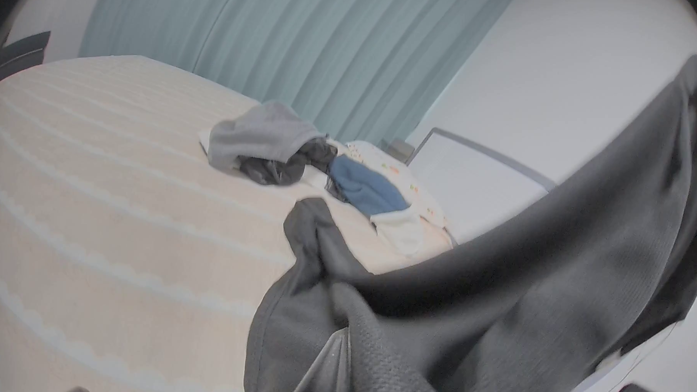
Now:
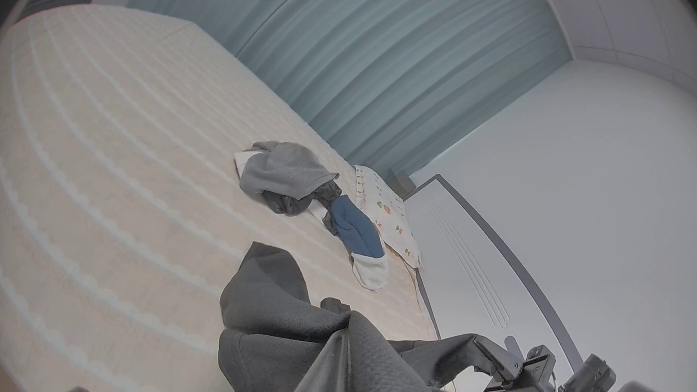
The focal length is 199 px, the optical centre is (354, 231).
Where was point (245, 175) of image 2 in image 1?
[212, 145]
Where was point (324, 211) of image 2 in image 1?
[324, 177]
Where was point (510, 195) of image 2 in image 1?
[517, 121]
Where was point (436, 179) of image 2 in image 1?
[434, 132]
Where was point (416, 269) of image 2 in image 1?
[444, 228]
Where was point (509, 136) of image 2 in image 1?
[494, 68]
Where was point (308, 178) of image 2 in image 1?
[290, 132]
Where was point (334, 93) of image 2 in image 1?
[301, 78]
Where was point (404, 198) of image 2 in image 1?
[407, 163]
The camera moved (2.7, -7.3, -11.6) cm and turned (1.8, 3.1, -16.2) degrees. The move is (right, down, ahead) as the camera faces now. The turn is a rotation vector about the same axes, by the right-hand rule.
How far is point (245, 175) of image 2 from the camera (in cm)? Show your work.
In image 1: (212, 145)
Lens distortion: too large to triangulate
Depth ≈ 37.4 cm
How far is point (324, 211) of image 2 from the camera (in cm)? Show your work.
In image 1: (324, 177)
Lens distortion: small
With the camera's turn undone = (324, 177) rotated by (-1.8, -3.1, 16.2) degrees = (329, 175)
Parallax in y = 175 - 211 = -36 px
Pixels from centre = 175 - 231 = -56 px
Depth = (focal length × move down - pixels from centre × move ahead) / parallax = (199 × (-7.3) - (-56) × (-11.6)) / (-36) = (-1452.7 - 649.6) / (-36) = -2102.3 / (-36) = 58.4 cm
